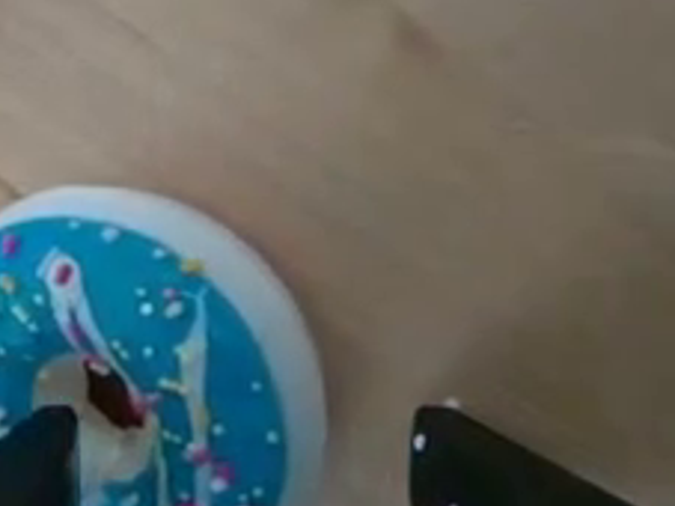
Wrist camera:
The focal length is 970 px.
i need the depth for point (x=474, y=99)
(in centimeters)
9.5
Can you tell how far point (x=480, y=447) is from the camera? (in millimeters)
92
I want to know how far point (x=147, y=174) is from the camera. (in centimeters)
10.8
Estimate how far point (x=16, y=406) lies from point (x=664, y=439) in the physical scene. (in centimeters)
6.7
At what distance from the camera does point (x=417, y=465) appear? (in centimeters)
10.4
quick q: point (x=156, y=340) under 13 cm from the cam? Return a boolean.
True
